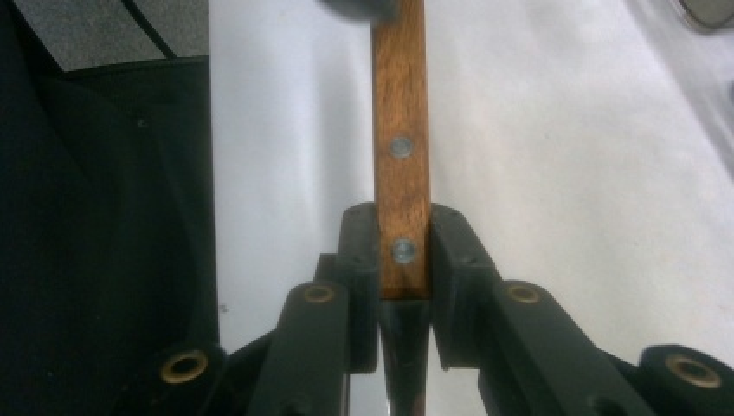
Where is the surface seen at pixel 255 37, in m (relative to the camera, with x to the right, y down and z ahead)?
(-0.052, -0.080, 0.175)

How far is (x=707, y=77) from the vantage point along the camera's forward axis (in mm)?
178

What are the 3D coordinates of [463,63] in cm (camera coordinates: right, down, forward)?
(4.5, -6.8, 17.5)

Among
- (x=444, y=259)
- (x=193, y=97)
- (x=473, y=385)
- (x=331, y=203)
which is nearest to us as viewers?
(x=444, y=259)

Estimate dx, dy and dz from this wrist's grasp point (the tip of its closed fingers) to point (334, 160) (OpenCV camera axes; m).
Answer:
(-0.022, -0.026, 0.044)

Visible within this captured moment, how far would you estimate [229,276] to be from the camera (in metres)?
0.139

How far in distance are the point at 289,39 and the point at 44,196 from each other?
4.88 inches

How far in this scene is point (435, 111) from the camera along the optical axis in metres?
0.166

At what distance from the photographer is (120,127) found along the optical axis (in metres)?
0.206

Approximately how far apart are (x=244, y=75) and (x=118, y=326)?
11.7 cm

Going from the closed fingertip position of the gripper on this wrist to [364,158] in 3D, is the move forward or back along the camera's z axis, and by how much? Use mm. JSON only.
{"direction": "forward", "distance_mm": 44}

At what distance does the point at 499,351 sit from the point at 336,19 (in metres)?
0.168

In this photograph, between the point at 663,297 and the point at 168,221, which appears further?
the point at 168,221

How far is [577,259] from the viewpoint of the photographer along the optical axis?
0.481ft

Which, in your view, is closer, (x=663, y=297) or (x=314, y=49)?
(x=663, y=297)

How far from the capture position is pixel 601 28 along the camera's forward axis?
186mm

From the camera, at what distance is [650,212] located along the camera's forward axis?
0.505 ft

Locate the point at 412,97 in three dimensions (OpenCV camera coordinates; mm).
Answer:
(10, -24, 83)

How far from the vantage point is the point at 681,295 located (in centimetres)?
14.3

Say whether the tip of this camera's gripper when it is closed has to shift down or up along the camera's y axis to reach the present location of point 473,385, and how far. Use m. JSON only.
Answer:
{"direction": "down", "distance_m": 0.053}

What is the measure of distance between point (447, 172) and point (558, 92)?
6.8 cm

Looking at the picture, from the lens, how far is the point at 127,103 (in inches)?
8.85

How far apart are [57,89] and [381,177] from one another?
0.715 ft

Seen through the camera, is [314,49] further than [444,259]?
Yes

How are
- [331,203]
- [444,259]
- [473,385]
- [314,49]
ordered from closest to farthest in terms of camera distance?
[444,259] → [473,385] → [331,203] → [314,49]

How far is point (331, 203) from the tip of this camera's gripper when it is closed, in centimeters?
4.4

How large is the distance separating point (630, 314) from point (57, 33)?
4.083ft
